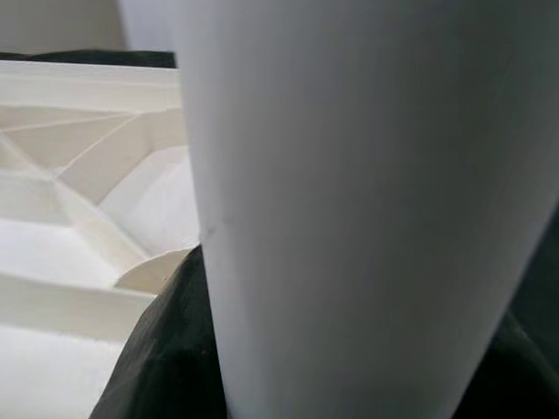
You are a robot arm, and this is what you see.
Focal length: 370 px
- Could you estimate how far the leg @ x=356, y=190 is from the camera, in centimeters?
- 4.7 centimeters, roughly.
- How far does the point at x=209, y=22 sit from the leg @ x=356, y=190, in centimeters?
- approx 2.8 centimeters
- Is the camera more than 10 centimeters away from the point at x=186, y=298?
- No.
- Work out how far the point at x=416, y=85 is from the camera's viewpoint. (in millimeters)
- Roughly 41 millimeters.
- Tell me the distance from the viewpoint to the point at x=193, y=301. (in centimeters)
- It's about 6.3 centimeters away.
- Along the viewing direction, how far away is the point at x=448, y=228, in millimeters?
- Close to 49 millimeters.
